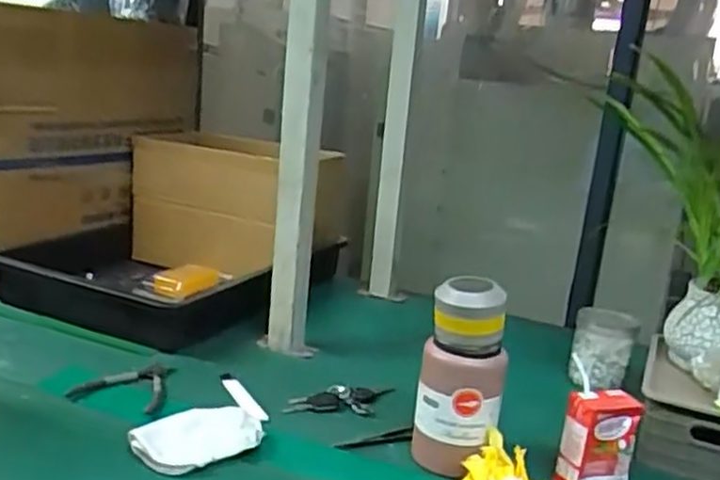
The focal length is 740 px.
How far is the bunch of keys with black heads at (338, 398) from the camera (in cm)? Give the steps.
Edges: (283, 410), (393, 390)
True size ≈ 14.1 cm
Size in the image = sqrt((393 - 283)^2 + (410 - 390)^2) = 112 px
Depth = focal length * true size / size in the image = 740 * 14.1 / 112 = 93.2 cm
